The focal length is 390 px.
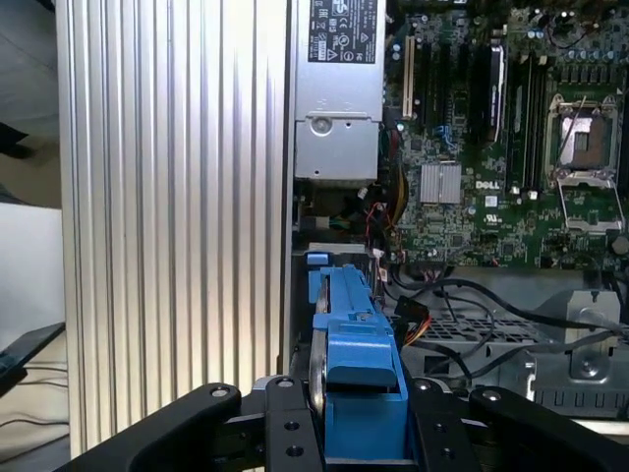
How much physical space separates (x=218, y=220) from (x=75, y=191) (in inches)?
7.31

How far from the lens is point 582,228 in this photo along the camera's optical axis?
1.325 ft

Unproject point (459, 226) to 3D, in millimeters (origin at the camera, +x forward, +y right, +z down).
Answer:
(439, 163, -13)

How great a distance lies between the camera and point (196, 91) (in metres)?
0.456

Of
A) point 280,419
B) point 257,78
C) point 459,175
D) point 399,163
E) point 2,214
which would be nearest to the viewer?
point 280,419

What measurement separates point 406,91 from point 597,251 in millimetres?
284

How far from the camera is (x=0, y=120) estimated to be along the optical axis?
71.7 centimetres

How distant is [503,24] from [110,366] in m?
0.581

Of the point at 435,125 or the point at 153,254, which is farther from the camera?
the point at 153,254

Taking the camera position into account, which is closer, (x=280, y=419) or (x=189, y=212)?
(x=280, y=419)

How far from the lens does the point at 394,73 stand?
0.424 meters

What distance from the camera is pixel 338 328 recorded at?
4.46 inches

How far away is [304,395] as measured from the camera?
9.7 cm

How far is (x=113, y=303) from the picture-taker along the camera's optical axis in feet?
1.574

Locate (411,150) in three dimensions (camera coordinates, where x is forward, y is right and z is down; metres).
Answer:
(0.434, 0.107, -0.098)

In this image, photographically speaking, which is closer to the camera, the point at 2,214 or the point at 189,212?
the point at 189,212

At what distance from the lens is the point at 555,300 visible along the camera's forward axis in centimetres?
38.0

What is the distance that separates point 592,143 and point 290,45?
357 millimetres

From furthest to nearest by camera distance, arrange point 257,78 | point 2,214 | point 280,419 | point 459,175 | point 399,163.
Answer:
1. point 2,214
2. point 257,78
3. point 459,175
4. point 399,163
5. point 280,419

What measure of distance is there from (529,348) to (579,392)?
0.066 m

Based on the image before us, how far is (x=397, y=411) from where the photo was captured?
94mm

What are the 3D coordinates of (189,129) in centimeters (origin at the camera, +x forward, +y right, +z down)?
(46.3, -15.4, -13.1)

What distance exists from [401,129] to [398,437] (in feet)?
1.251
